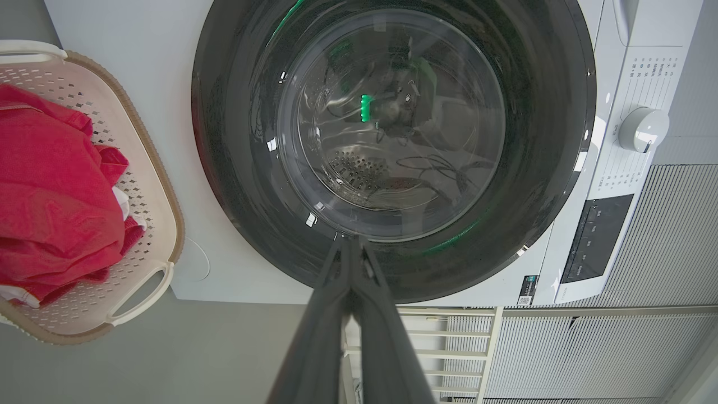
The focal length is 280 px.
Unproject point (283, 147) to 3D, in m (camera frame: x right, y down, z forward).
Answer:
(-0.097, -0.062, 0.356)

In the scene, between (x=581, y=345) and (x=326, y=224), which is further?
(x=581, y=345)

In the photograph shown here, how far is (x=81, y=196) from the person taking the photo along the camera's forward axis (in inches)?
10.79

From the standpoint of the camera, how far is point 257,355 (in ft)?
2.820

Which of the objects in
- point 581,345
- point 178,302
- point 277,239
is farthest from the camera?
point 581,345

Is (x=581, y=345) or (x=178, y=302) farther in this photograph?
(x=581, y=345)

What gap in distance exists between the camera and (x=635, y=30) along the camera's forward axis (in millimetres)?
259

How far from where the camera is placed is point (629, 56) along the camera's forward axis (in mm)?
271

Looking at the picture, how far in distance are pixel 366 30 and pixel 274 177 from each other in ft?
0.680

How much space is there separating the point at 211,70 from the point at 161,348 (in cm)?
51.3

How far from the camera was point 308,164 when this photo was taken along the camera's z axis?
379 mm

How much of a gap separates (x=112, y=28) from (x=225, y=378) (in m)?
0.773

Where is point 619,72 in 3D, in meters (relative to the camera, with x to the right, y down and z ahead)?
(0.281, -0.133, 0.279)

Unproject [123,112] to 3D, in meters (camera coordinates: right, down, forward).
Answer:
(-0.286, -0.102, 0.322)

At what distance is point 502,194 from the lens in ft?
1.085

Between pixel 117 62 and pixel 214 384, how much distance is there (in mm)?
701

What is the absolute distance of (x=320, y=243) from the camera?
0.383m

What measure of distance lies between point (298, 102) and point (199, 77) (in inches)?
4.41

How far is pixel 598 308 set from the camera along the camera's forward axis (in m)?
0.875

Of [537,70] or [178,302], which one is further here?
[178,302]

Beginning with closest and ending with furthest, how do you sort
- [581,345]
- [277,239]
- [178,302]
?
[277,239] → [178,302] → [581,345]

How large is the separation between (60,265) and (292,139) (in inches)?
10.45

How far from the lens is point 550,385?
1053 mm
